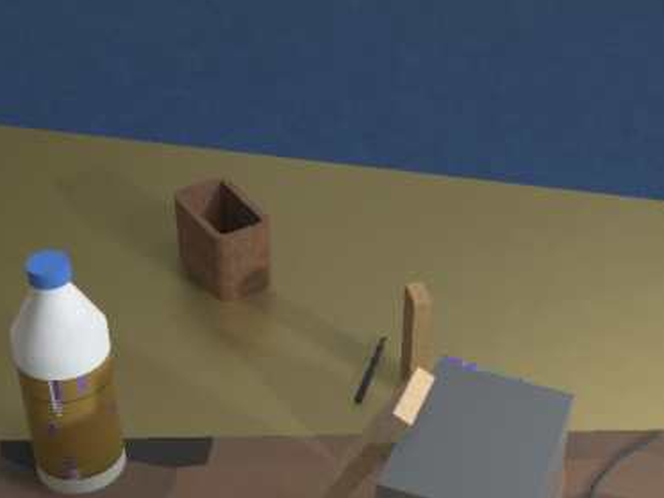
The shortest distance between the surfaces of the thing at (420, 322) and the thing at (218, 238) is 17.7 cm.
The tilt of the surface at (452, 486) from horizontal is 0°.
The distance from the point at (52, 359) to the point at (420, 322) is 30.1 cm.
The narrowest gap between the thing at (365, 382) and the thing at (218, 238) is 13.3 cm.
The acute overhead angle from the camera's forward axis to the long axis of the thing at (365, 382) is 17°.
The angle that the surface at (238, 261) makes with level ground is 90°.
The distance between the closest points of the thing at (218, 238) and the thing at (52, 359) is 19.8 cm.
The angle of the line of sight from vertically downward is 54°.
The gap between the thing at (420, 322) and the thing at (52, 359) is 24.5 cm.
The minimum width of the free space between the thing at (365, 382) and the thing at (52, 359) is 19.7 cm.
